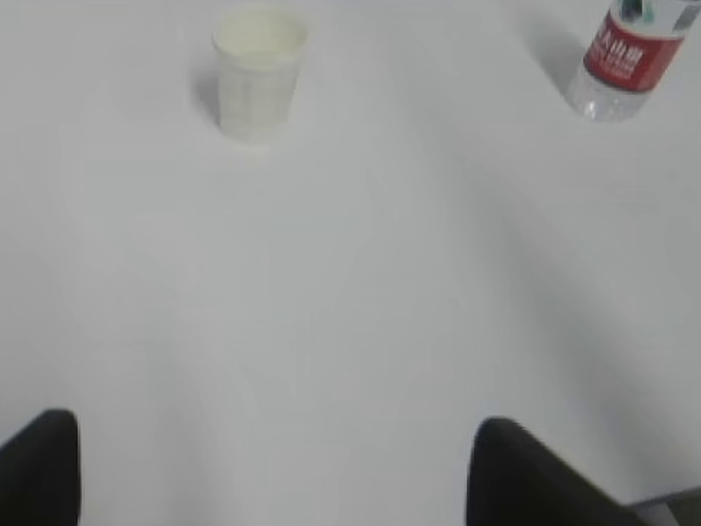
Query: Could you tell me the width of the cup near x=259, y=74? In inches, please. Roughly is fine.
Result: 2 in
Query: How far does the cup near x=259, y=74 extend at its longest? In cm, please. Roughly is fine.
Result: 10 cm
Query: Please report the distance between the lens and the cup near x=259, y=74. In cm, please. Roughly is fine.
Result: 47 cm
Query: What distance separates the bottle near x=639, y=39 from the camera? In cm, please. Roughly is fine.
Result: 52 cm
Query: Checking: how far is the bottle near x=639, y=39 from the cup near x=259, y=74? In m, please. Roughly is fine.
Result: 0.28 m
